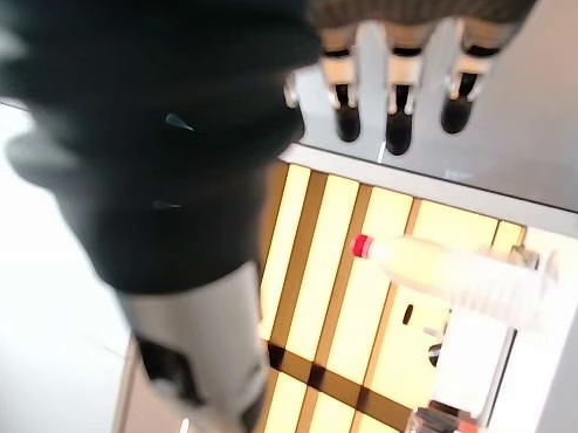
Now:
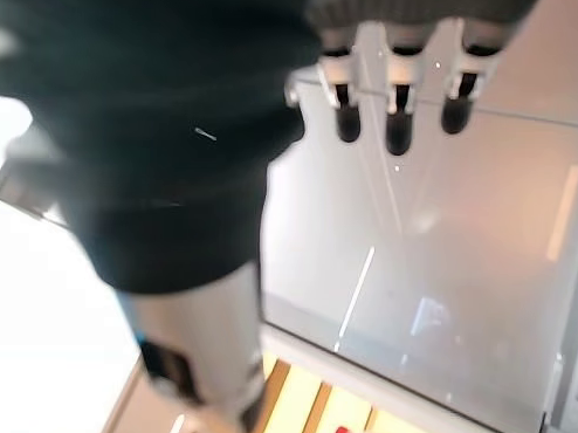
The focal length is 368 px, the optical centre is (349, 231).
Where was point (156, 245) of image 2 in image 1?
on the gripper
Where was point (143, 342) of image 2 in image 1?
on the gripper
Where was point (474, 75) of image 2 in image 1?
on the gripper
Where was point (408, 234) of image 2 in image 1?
out of view
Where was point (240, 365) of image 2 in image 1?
on the gripper
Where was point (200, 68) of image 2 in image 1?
on the gripper
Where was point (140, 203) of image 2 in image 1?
on the gripper
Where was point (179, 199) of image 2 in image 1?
on the gripper
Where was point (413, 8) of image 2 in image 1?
on the gripper
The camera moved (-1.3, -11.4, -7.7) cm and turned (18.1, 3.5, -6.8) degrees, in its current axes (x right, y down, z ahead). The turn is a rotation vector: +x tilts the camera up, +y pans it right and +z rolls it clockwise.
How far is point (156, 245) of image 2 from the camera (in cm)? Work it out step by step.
Match in image 1: it moves with the camera, so can't triangulate
Depth by eye: about 6.5 cm
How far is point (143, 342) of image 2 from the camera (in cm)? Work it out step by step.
Match in image 1: it moves with the camera, so can't triangulate
Depth by eye: about 7.8 cm
